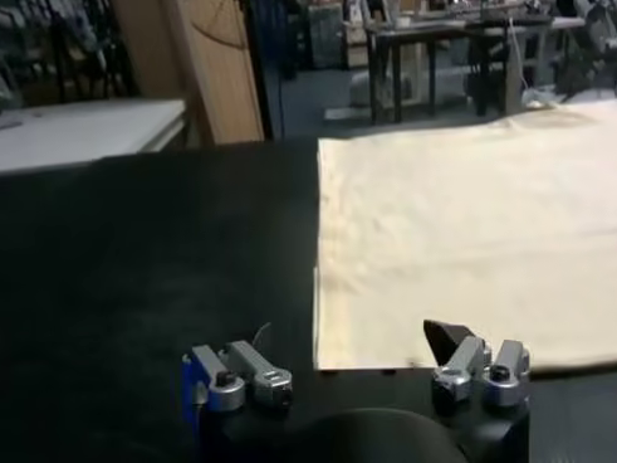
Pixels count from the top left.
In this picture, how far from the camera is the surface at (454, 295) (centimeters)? Close to 28.2 cm.
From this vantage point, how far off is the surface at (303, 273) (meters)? The surface at (303, 273) sits about 0.327 m away.
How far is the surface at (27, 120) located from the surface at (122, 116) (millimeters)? That's roughly 274 mm.
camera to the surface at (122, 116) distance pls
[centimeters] About 95.9 cm.
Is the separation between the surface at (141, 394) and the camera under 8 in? No
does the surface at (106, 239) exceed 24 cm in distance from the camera Yes
